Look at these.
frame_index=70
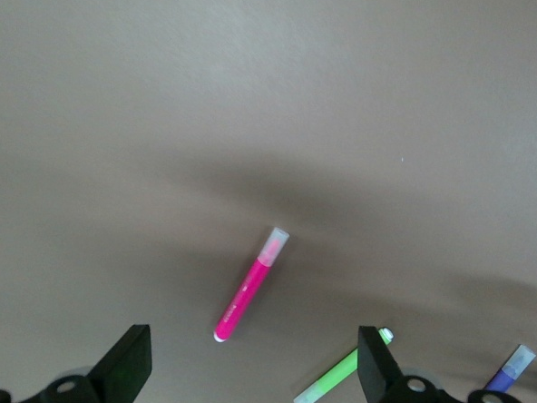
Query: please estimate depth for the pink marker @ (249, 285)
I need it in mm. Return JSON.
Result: {"estimate_mm": 336}
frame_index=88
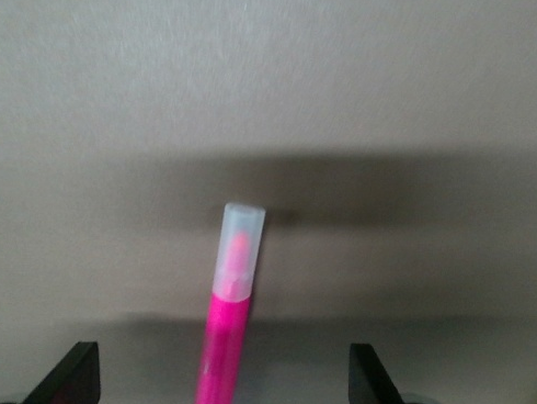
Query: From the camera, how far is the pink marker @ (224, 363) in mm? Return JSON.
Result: {"estimate_mm": 169}
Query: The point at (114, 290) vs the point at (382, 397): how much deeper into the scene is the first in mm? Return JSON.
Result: {"estimate_mm": 57}
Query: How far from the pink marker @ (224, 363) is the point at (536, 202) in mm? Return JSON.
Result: {"estimate_mm": 135}
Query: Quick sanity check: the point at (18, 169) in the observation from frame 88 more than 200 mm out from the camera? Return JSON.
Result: {"estimate": false}
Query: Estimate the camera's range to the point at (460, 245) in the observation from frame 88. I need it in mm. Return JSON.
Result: {"estimate_mm": 168}
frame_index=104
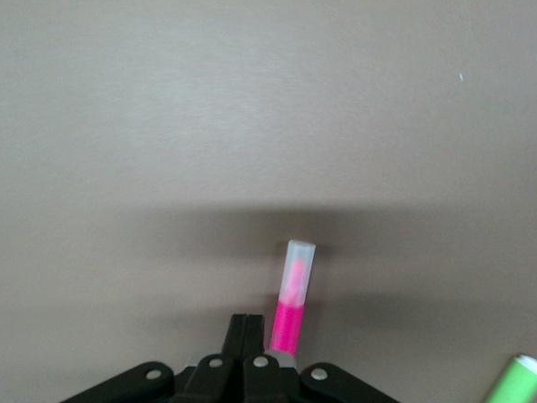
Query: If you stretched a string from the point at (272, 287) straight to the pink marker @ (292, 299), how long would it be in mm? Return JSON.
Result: {"estimate_mm": 16}
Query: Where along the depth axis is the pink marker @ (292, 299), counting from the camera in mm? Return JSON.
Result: {"estimate_mm": 201}
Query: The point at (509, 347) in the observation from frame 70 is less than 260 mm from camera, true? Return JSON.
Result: {"estimate": false}
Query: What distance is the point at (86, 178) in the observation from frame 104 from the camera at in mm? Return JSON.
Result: {"estimate_mm": 200}
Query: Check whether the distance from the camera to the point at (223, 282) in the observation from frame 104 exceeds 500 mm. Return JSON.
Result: {"estimate": false}
